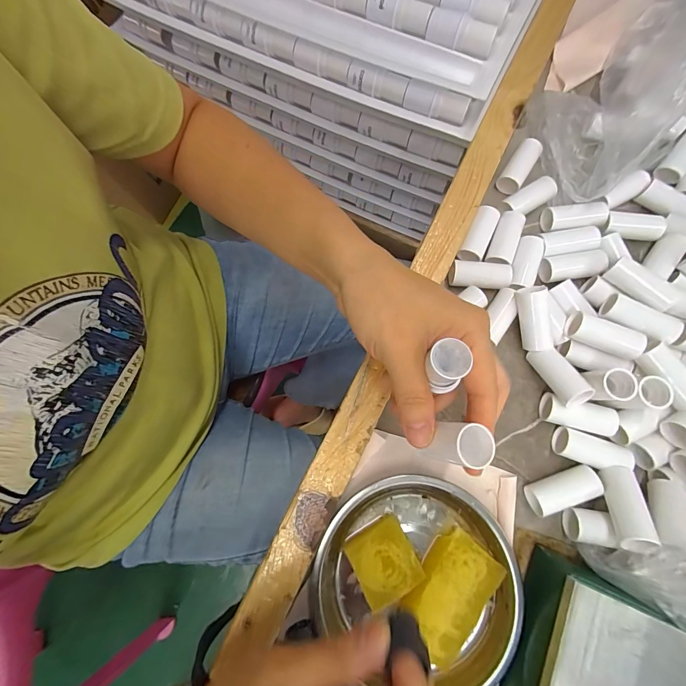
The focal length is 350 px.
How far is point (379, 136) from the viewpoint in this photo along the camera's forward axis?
0.354 m

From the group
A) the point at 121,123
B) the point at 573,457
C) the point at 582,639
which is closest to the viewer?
the point at 582,639

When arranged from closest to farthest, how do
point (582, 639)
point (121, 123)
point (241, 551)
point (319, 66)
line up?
point (582, 639) < point (121, 123) < point (319, 66) < point (241, 551)

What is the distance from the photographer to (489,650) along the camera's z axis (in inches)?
9.20

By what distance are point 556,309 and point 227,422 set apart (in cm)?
35.4

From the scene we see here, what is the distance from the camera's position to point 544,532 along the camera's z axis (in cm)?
25.4

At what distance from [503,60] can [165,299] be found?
363mm

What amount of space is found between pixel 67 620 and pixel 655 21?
4.427ft

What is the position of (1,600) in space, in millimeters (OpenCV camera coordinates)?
(-466, 349, 507)

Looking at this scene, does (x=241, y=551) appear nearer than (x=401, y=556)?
No

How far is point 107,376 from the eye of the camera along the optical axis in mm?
245

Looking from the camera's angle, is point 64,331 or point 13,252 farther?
point 64,331

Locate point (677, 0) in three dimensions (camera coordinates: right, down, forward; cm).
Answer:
(28.2, -28.9, 26.6)

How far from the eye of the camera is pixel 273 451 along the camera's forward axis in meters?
0.397

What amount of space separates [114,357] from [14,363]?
2.33 inches

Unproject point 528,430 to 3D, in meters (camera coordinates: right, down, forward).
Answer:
(0.142, 0.065, 0.267)

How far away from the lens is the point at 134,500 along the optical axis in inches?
13.12

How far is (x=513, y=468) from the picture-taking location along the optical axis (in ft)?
0.858

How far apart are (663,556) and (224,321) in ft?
1.323

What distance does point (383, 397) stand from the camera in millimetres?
252

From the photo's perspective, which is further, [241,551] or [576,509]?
[241,551]

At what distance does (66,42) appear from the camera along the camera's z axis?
0.612 feet

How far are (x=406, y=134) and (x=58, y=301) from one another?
0.328m
